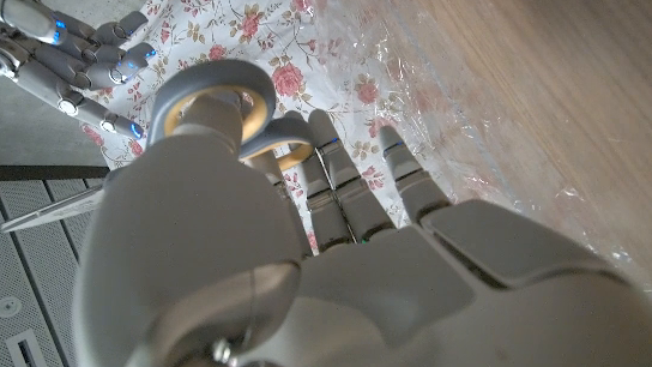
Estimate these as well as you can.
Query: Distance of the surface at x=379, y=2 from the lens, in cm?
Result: Estimated at 41.0 cm.
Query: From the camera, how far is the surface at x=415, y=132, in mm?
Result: 623 mm from the camera.
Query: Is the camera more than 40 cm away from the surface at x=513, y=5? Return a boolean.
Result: false
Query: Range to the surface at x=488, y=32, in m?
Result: Roughly 0.231 m from the viewpoint.
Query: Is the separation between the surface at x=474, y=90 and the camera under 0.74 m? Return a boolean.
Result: true
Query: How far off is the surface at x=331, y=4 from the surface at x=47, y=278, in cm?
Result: 152.2 cm
